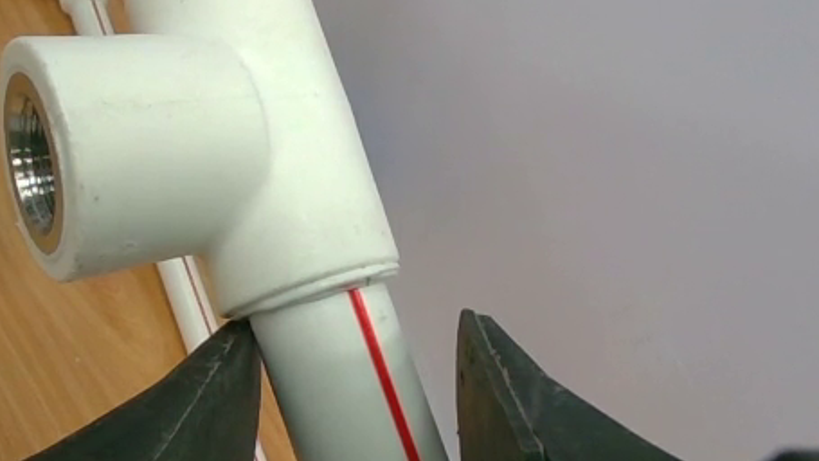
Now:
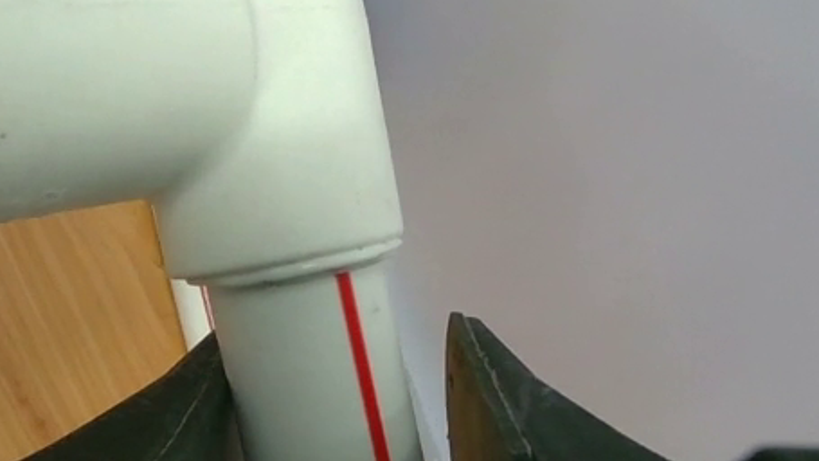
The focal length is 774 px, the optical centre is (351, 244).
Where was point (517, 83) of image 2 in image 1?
[496, 181]
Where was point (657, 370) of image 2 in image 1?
[680, 430]
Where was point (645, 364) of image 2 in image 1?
[667, 427]
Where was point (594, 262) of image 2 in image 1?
[598, 334]
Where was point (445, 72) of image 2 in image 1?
[429, 181]
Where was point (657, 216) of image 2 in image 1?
[648, 281]
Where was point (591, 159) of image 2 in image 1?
[576, 238]
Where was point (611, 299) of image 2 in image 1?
[621, 368]
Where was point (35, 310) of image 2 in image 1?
hidden
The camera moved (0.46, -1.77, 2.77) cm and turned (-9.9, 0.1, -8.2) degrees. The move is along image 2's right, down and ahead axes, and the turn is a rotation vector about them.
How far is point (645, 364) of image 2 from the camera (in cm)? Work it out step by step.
Match in image 1: (667, 427)
Lens distortion: small
Corrected for the turn = (667, 427) rotated by (9.9, -0.1, 8.2) degrees = (637, 332)
Disparity in y = 332 − 364 = -32 px
Pixels from centre = 332 − 244 = 88 px
Depth = (focal length × move down − pixels from centre × move ahead) ÷ disparity = (774 × (-1.77) − 88 × 2.77) ÷ (-32) = (-1369.98 − 243.76) ÷ (-32) = -1613.74 ÷ (-32) = 50.4 cm
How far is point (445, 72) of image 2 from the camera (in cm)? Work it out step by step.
Match in image 1: (429, 181)
Lens distortion: small
Corrected for the turn = (429, 181) rotated by (9.9, -0.1, 8.2) degrees = (448, 56)
Disparity in y = 56 − 72 = -16 px
Pixels from centre = 56 − 244 = -188 px
Depth = (focal length × move down − pixels from centre × move ahead) ÷ disparity = (774 × (-1.77) − (-188) × 2.77) ÷ (-16) = (-1369.98 − (-520.76)) ÷ (-16) = -849.22 ÷ (-16) = 53.1 cm
